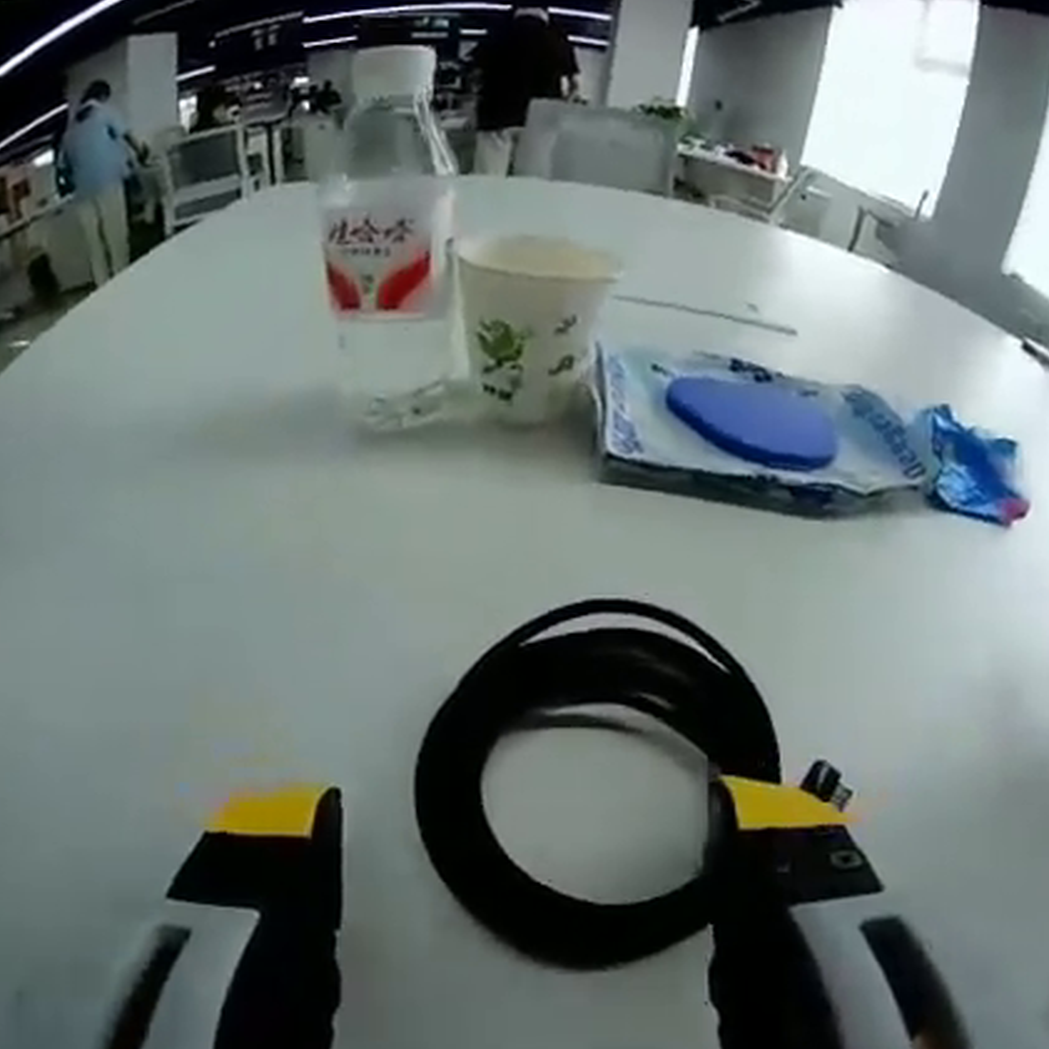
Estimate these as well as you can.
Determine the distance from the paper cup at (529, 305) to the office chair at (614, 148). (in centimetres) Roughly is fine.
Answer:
146 centimeters
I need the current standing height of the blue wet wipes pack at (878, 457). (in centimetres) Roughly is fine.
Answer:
3 centimeters
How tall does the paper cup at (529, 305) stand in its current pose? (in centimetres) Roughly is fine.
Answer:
8 centimeters
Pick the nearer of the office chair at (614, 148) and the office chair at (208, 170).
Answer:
The office chair at (614, 148)
